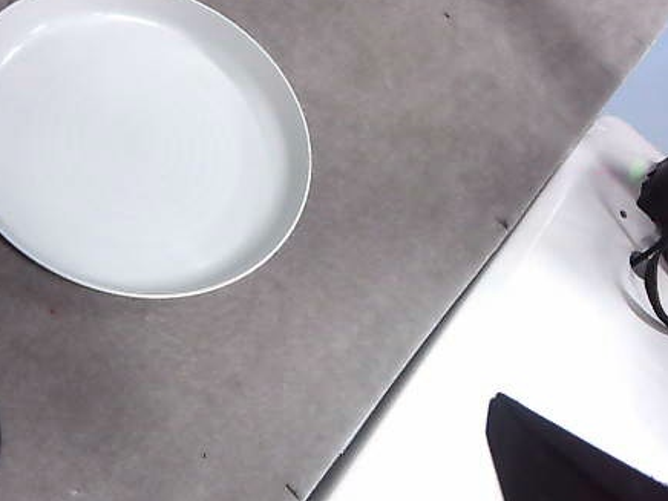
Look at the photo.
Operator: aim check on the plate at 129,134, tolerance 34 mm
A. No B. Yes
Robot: A
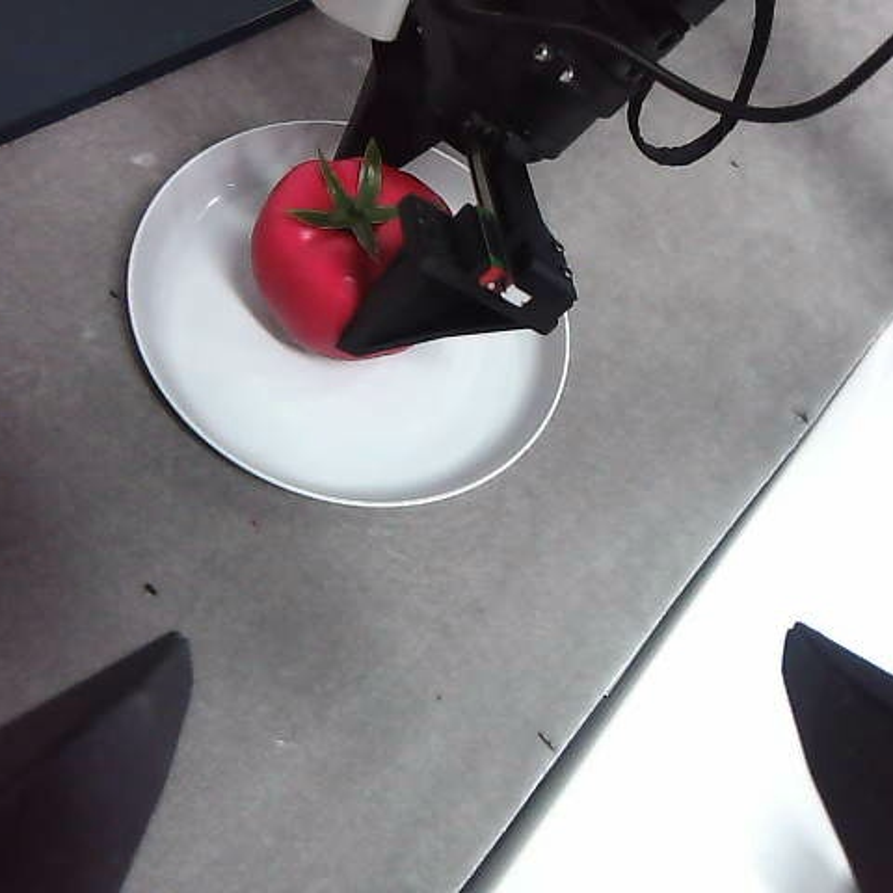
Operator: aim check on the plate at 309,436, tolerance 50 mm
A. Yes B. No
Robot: B
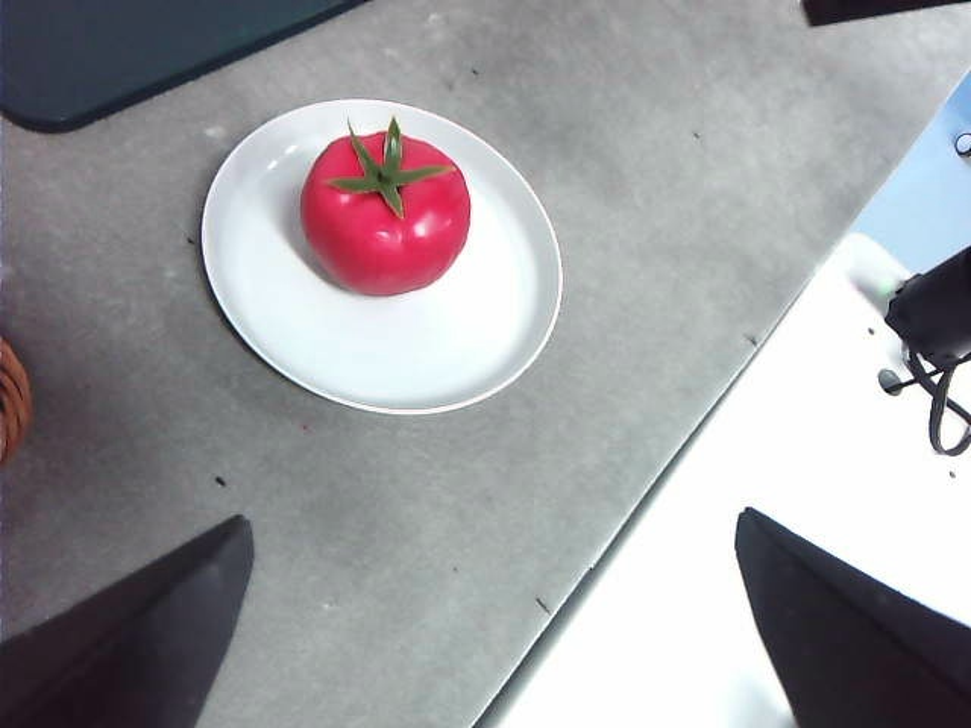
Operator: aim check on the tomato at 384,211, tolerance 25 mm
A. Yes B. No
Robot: B
